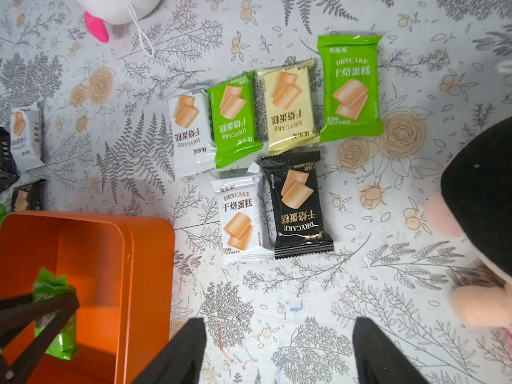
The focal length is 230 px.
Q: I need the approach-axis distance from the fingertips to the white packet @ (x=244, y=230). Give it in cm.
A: 12.0 cm
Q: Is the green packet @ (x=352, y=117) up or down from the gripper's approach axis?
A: Up
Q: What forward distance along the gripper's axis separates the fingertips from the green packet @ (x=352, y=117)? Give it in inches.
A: 5.4 in
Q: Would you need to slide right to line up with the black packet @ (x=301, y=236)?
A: Yes
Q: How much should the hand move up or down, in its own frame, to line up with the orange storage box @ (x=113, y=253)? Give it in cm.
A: Down: 9.2 cm
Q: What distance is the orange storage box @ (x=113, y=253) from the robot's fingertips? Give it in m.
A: 0.271 m
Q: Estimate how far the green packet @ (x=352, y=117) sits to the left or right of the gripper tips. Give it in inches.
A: Right: 2.3 in
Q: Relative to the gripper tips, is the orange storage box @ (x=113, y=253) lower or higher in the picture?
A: Higher
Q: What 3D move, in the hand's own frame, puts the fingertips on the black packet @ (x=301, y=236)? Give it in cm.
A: Right: 1.8 cm, down: 3.1 cm, forward: 10.5 cm
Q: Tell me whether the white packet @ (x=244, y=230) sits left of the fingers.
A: Yes
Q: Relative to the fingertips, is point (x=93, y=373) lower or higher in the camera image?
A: Lower
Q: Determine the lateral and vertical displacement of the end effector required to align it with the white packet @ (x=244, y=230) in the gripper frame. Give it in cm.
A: Left: 3.4 cm, down: 3.5 cm
